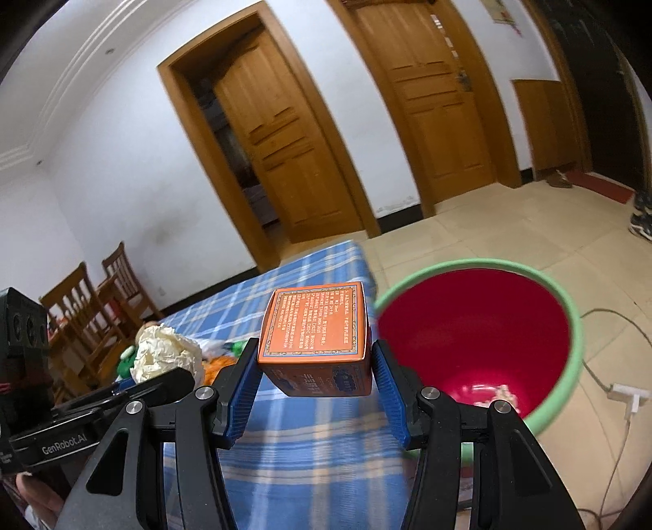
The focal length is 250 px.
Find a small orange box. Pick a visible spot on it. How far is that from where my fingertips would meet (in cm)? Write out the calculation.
Where the fingertips would meet: pixel (322, 348), depth ~ 12.9 cm
Small orange box: pixel (316, 326), depth ~ 10.8 cm
Ahead = object depth - fingertip depth = 10.8 - 12.9 = -2.1 cm
Right of the fingertips ~ -0.3 cm
Down from the fingertips ~ -1.6 cm
Total distance = sqrt(ahead**2 + right**2 + down**2) = sqrt((-2.1)**2 + (-0.3)**2 + (-1.6)**2) = 2.7 cm
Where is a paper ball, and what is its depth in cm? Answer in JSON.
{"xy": [163, 351], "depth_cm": 13.0}
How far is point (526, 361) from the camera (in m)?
0.243
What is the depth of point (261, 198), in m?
3.030
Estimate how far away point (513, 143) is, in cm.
132.3
